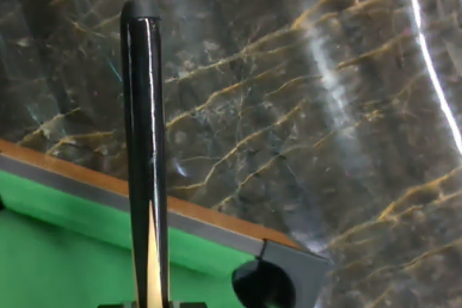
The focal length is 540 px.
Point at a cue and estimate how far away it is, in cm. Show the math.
Location: (140, 16)
Edges: (128, 165), (163, 164)
Size in pixels = sqrt((163 - 128)^2 + (165 - 164)^2) = 35 px
Real size ≈ 1.0 cm
Distance from the camera = focal length * real size / size in pixels = 540 * 1.0 / 35 = 15.4 cm
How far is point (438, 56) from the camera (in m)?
0.37
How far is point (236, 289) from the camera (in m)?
0.33
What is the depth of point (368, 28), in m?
0.37
